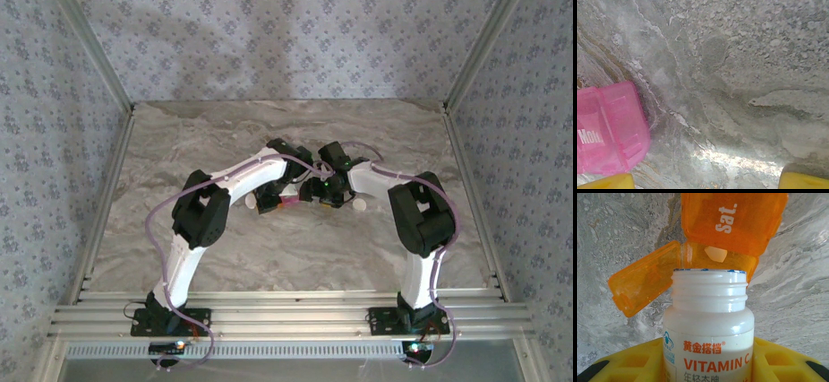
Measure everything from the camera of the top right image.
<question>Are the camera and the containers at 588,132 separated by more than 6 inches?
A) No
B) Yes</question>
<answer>A) No</answer>
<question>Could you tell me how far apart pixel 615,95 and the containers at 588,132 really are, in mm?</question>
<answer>20 millimetres</answer>
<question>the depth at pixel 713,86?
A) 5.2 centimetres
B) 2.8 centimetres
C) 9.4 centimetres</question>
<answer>C) 9.4 centimetres</answer>
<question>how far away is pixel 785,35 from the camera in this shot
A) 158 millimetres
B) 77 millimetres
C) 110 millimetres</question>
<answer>B) 77 millimetres</answer>
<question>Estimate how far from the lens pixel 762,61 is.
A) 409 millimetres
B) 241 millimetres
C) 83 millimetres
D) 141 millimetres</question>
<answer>C) 83 millimetres</answer>
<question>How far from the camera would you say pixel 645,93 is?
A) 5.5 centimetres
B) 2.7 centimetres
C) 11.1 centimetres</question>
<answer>C) 11.1 centimetres</answer>
